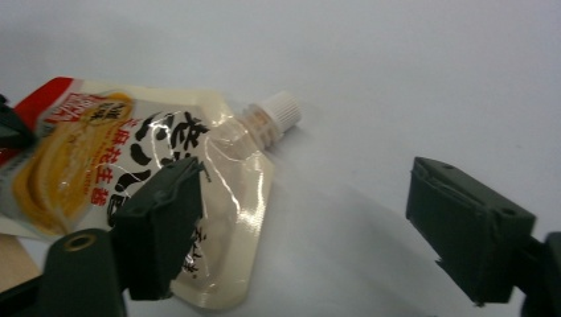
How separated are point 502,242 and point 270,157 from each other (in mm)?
100

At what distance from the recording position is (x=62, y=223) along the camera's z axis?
129 mm

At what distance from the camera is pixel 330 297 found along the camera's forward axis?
117 millimetres

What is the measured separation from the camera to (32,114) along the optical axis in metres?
0.148

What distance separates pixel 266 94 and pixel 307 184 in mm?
58

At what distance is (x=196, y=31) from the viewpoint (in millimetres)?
192

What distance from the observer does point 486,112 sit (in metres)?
0.139

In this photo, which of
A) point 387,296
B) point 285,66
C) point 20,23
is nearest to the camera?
point 387,296

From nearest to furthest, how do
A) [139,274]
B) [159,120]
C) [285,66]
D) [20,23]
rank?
1. [139,274]
2. [159,120]
3. [285,66]
4. [20,23]

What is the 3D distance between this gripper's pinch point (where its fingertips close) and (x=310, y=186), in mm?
26

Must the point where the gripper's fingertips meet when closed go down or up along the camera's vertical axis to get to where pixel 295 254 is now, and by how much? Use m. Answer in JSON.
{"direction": "down", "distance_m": 0.034}

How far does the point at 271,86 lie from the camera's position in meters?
0.163

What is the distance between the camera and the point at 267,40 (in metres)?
0.178

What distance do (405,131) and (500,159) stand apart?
0.042 metres

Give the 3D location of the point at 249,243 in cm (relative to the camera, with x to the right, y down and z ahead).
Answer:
(-1.3, 3.6, 12.3)

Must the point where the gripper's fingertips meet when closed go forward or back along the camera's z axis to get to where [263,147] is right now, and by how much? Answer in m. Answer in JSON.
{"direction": "forward", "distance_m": 0.022}

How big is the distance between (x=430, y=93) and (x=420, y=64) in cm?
1.9

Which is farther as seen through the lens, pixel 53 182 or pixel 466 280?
pixel 53 182

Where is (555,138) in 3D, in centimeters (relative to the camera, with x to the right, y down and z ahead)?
(12.6, -1.0, 13.1)

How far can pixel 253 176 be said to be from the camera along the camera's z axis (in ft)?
0.423

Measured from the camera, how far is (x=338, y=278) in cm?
12.0

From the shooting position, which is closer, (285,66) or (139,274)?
(139,274)

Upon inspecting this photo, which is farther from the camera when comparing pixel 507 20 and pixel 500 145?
pixel 507 20

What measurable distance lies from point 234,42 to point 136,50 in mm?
69

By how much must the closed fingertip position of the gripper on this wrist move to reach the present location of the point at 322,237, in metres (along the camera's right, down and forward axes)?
(0.010, 0.026, 0.015)

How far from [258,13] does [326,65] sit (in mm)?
64

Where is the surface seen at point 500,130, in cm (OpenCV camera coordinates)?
(10.5, -1.4, 13.5)
